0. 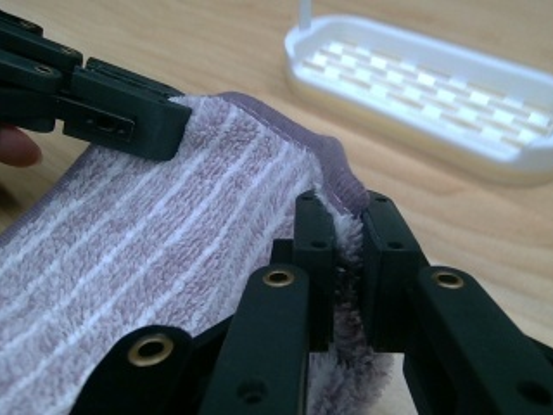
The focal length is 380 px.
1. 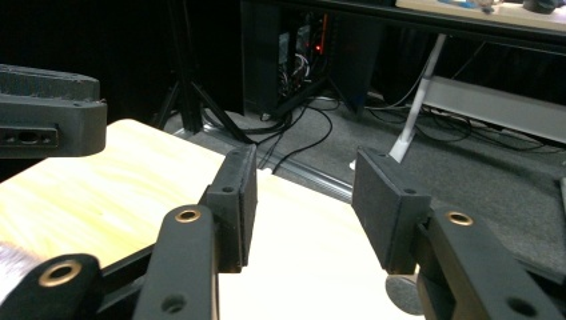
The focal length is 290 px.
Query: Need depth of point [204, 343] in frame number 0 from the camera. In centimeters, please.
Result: 6.3
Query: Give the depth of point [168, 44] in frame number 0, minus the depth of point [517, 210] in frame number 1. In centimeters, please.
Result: -94.3
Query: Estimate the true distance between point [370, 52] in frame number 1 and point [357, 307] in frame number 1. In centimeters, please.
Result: 127.7
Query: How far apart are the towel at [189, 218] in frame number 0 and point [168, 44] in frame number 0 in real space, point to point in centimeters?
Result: 19.9
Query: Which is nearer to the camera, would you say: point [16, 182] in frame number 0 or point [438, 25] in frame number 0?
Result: point [16, 182] in frame number 0
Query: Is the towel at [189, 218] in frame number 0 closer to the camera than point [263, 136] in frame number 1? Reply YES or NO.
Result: YES
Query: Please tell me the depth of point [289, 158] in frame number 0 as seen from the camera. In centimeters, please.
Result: 12.6
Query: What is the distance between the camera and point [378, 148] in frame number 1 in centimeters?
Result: 154.0
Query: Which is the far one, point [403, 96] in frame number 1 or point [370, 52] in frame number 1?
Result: point [403, 96] in frame number 1
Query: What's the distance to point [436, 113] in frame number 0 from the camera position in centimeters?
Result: 19.0
